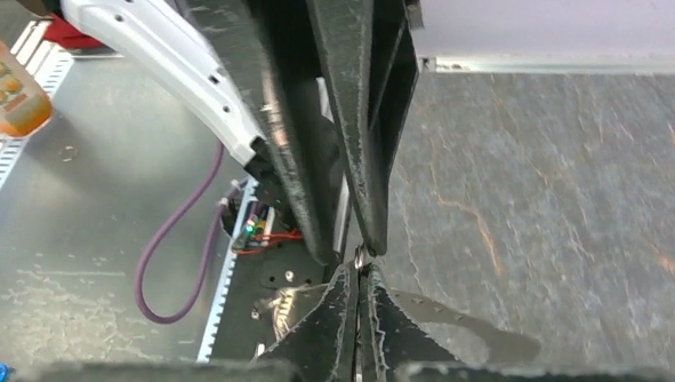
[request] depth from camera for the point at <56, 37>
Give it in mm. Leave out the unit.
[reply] 812
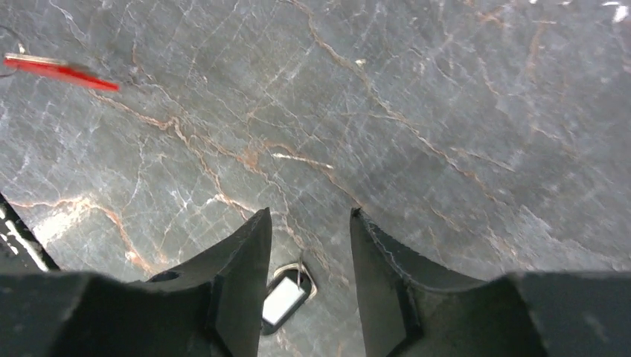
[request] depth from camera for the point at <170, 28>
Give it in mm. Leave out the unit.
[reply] 167
